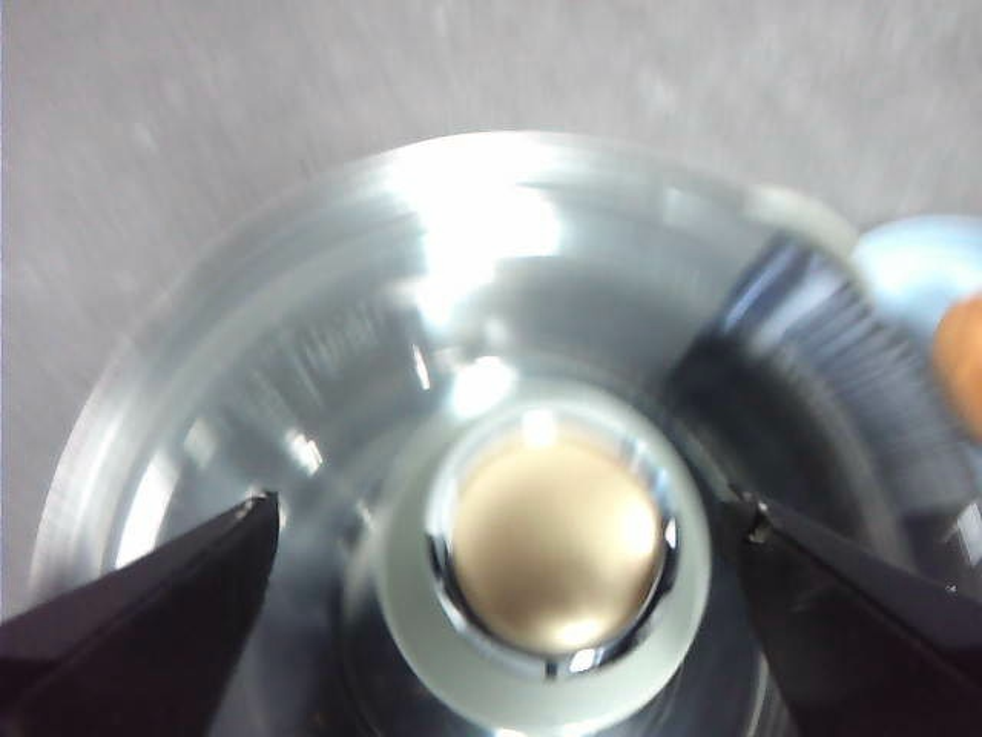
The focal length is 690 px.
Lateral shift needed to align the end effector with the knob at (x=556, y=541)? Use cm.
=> right 1.0 centimetres
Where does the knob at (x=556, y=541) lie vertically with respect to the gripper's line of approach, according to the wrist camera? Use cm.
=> down 0.4 centimetres
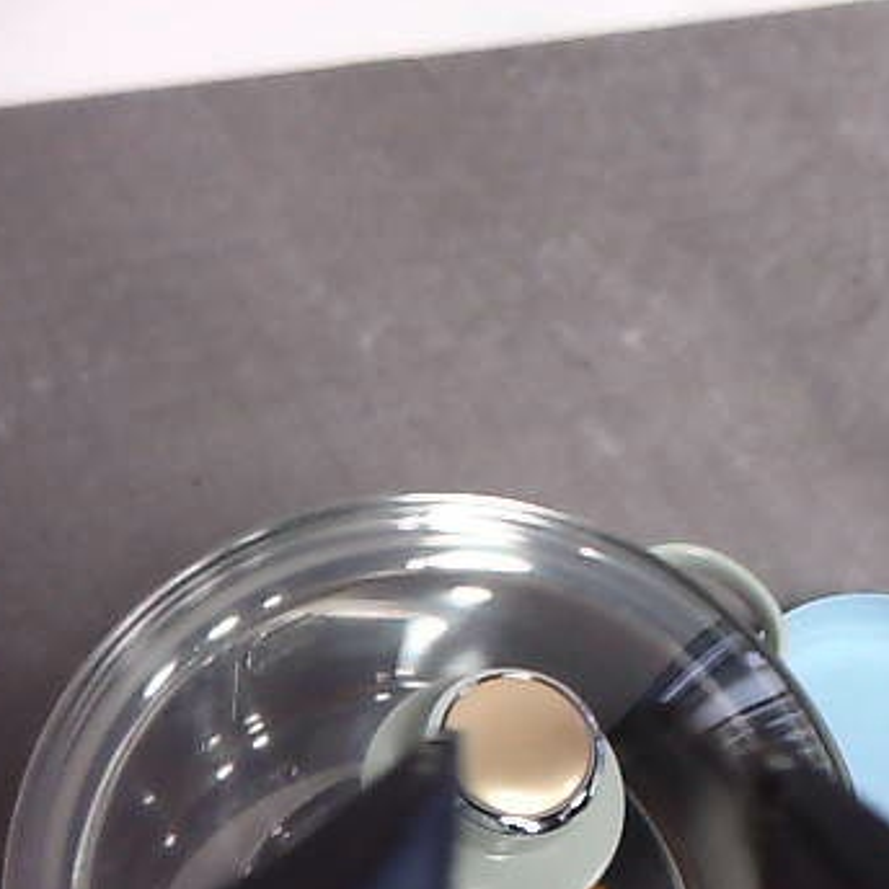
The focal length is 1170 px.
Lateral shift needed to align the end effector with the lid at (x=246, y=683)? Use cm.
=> left 10.8 centimetres
